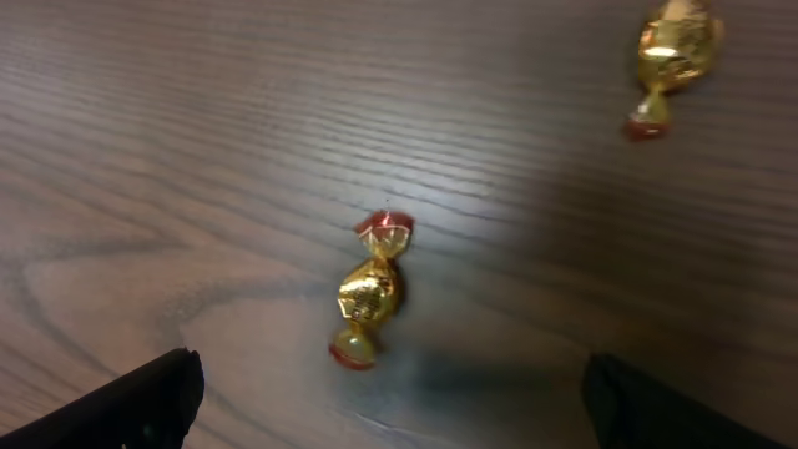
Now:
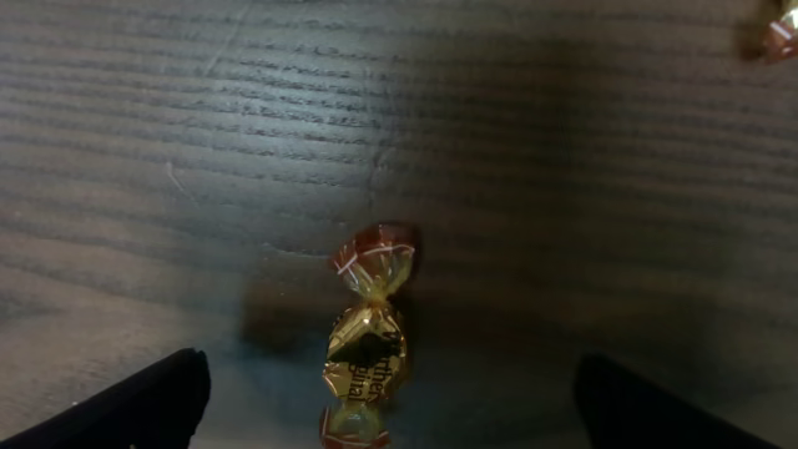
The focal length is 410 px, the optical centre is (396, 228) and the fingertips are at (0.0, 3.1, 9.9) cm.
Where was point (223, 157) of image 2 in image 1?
[305, 163]
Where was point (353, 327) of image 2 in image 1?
[360, 270]
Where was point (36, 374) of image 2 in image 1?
[163, 287]
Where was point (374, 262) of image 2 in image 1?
[382, 234]
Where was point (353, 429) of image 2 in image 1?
[352, 349]
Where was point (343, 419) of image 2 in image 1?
[346, 338]
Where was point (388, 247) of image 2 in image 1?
[390, 226]
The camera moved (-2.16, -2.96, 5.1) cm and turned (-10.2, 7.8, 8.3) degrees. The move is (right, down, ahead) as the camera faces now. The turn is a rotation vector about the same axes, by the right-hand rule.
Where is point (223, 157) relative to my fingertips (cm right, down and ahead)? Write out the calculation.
In image 1: (305, 163)
Lens distortion: small
Corrected for the turn = (305, 163) rotated by (10.2, -7.8, -8.3) degrees = (224, 100)
Parallax in y = 100 - 157 = -57 px
Pixels from centre = 100 - 228 = -128 px
Depth = (focal length · move down - pixels from centre · move ahead) / parallax = (410 · (-2.96) - (-128) · 5.1) / (-57) = (-1213.6 - (-652.8)) / (-57) = -560.8 / (-57) = 9.8 cm
Right of the camera = (x - centre x) · depth / focal length = (223 - 396) · 9.8 / 410 = -4.1 cm
Down from the camera = (y - centre y) · depth / focal length = (157 - 228) · 9.8 / 410 = -1.7 cm
Offset = (right, down, depth) - fingertips = (-4.1, -1.7, 9.8) - (0.0, 3.1, 9.9) = (-4.1, -4.8, -0.1) cm
Between the fingers? no
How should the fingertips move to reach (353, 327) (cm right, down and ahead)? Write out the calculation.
In image 1: (360, 270)
Lens distortion: small
Corrected for the turn = (360, 270) rotated by (10.2, -7.8, -8.3) degrees = (304, 206)
Parallax in y = 206 - 327 = -121 px
Pixels from centre = 206 - 228 = -22 px
Depth = (focal length · move down - pixels from centre · move ahead) / parallax = (410 · (-2.96) - (-22) · 5.1) / (-121) = (-1213.6 - (-112.2)) / (-121) = -1101.4 / (-121) = 9.1 cm
Right of the camera = (x - centre x) · depth / focal length = (353 - 396) · 9.1 / 410 = -1.0 cm
Down from the camera = (y - centre y) · depth / focal length = (327 - 228) · 9.1 / 410 = 2.2 cm
Offset = (right, down, depth) - fingertips = (-1.0, 2.2, 9.1) - (0.0, 3.1, 9.9) = (-1.0, -0.9, -0.8) cm
Between the fingers? maybe
